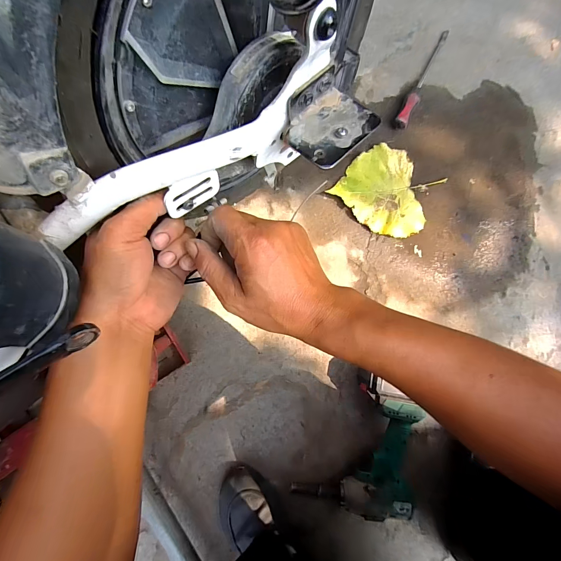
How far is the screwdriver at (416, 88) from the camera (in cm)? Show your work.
Edges: (446, 30), (397, 128)
Physical size across the line of sight ≈ 24.1 cm
Apparent size = √((446 - 397)² + (128 - 30)²) = 110 px
Focal length ≈ 300 px
Depth = focal length · physical size / apparent size = 300 · 24.1 / 110 = 65.7 cm
